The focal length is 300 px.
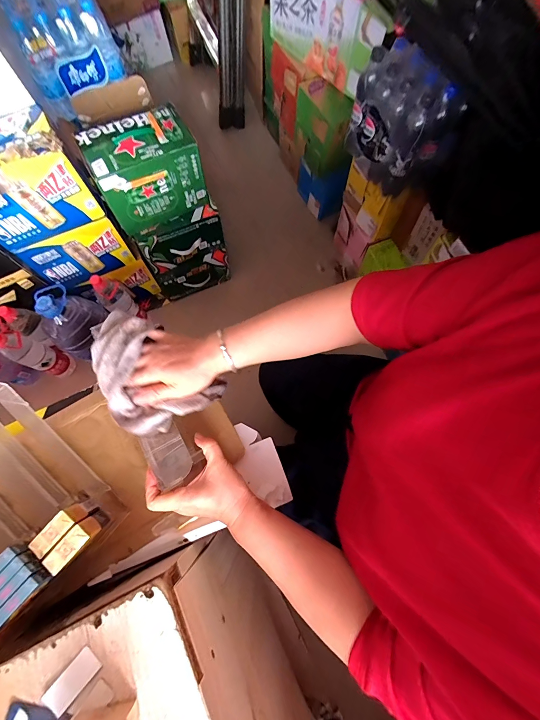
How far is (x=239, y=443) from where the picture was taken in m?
0.47

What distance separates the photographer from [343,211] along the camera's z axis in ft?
3.70

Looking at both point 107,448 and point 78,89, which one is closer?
point 107,448

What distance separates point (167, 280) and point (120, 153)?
43.0 cm

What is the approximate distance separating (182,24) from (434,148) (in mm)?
1827

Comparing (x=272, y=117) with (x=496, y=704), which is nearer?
(x=496, y=704)

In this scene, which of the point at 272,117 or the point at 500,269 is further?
the point at 272,117

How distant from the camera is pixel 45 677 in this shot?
295 millimetres

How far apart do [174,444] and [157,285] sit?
97.4 cm

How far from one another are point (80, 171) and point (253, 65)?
1.17 metres

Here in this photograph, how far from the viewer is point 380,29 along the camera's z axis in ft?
2.53

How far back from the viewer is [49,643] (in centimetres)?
30.3

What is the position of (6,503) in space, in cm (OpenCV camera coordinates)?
(-37.8, 20.6, 43.6)

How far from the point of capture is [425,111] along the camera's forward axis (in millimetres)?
643

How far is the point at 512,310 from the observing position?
0.694 feet

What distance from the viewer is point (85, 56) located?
35.40 inches

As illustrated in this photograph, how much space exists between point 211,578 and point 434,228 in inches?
39.73

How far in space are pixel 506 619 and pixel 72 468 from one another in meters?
0.50

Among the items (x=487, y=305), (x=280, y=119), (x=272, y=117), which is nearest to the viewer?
(x=487, y=305)

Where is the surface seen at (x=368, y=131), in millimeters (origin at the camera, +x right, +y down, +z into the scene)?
(257, -594, 791)

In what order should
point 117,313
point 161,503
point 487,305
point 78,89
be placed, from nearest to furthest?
point 487,305
point 161,503
point 117,313
point 78,89

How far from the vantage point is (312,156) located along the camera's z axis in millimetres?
1127

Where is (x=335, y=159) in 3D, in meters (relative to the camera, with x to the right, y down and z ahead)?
(0.217, -0.668, 1.012)
